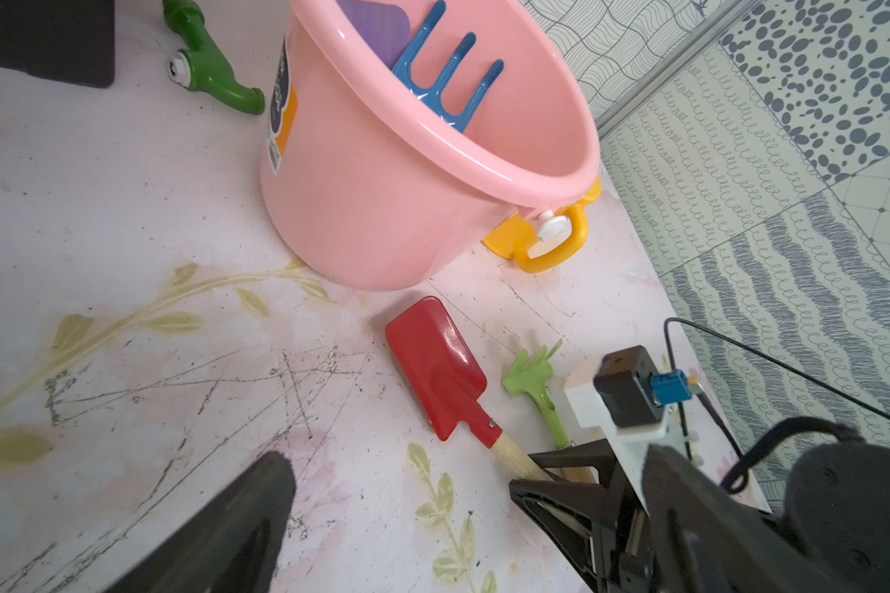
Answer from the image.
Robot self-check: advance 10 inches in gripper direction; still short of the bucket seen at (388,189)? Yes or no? No.
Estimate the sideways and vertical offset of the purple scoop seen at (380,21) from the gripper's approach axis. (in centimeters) Shift 6.5 centimeters to the left and 11.0 centimeters up.
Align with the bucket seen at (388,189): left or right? That's left.
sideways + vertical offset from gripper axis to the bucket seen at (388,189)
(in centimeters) Aligning the claw with the bucket seen at (388,189) in the tool frame takes 4.2 centimeters to the left and 3.0 centimeters up.
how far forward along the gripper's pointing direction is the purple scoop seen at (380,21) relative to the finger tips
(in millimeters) Approx. 263 millimeters.
